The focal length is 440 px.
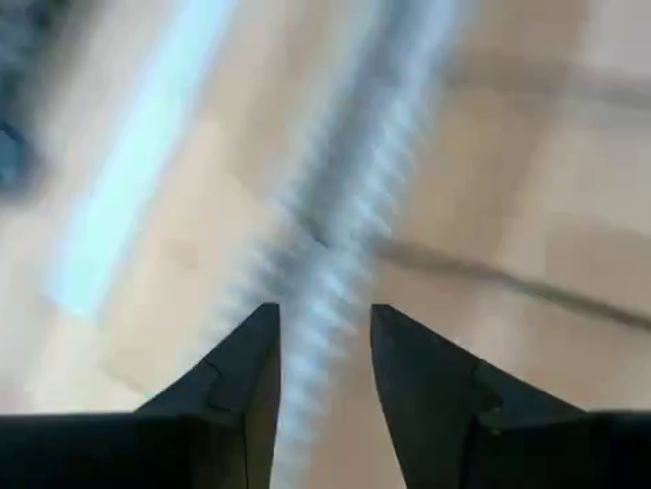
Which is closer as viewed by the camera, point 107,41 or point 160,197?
point 160,197

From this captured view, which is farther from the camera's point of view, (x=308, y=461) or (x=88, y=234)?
(x=88, y=234)

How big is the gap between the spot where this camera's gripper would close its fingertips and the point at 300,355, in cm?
16.1

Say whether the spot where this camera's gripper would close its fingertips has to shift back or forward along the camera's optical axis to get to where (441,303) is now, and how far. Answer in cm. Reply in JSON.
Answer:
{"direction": "forward", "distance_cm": 13.2}

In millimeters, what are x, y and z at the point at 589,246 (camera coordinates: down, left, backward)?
(1, -127, -223)

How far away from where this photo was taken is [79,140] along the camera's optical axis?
0.465 m

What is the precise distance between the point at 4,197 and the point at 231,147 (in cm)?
33.2

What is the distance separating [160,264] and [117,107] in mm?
220

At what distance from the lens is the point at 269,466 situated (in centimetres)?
8.6

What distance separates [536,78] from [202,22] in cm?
33.2

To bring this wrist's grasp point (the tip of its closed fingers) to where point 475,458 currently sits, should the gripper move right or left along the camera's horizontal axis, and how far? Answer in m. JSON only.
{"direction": "right", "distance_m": 0.020}

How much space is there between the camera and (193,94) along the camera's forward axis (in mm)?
405

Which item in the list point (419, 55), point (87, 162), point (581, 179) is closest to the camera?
point (581, 179)

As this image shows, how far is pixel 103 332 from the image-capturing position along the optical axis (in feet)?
1.109

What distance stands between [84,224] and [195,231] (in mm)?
146

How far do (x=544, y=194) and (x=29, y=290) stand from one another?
440mm

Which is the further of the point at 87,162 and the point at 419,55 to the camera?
the point at 87,162

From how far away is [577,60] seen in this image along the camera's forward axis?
262 mm

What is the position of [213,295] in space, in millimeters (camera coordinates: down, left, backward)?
(36, 80, -306)

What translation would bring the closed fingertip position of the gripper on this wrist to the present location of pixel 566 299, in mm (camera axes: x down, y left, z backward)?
(6, -114, -109)

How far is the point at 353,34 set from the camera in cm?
34.4

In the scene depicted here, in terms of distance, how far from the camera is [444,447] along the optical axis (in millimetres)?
69

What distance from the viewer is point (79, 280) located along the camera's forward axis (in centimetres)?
37.5

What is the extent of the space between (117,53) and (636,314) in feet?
1.793

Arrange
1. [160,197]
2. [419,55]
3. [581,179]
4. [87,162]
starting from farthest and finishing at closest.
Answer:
1. [87,162]
2. [160,197]
3. [419,55]
4. [581,179]

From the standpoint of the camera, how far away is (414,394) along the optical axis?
0.260 ft

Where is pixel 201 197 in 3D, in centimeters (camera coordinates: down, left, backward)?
(-3.8, 10.1, -34.9)
